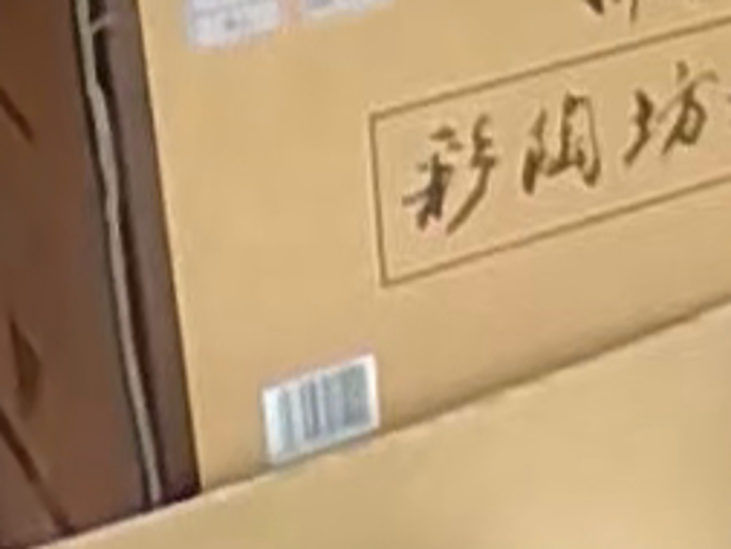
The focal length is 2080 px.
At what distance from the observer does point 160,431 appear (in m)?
0.67

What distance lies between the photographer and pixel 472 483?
0.72 metres

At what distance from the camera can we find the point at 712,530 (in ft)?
2.62

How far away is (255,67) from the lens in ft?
2.02

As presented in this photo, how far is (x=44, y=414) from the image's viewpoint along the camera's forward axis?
818 millimetres

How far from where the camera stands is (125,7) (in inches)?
23.05

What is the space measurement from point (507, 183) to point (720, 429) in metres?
0.15

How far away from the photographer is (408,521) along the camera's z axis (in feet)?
2.35

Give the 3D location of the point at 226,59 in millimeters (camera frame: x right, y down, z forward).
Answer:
(-41, -64, 618)

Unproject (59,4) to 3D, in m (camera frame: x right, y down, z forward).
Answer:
(-0.089, -0.079, 0.609)

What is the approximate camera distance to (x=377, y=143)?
25.75 inches

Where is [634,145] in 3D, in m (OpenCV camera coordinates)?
(0.092, -0.044, 0.708)

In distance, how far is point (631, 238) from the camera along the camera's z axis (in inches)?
28.64
